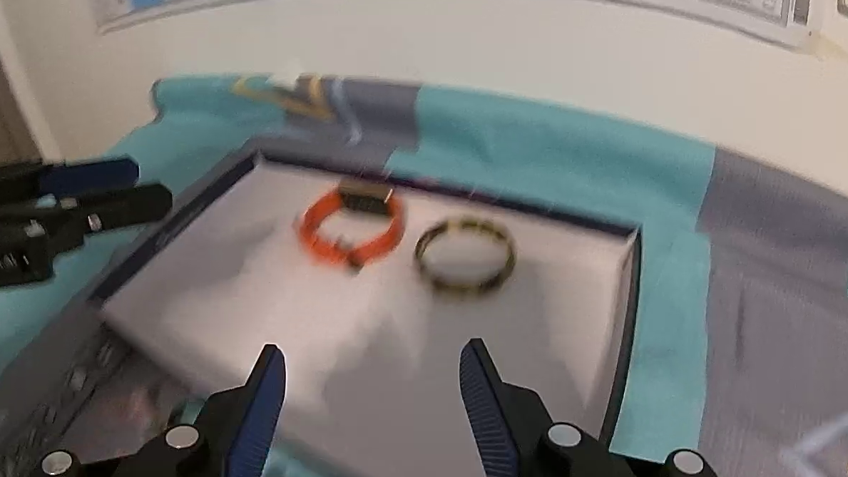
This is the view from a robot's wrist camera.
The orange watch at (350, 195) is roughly 6.6cm across.
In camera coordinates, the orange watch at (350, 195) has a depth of 29.9cm.
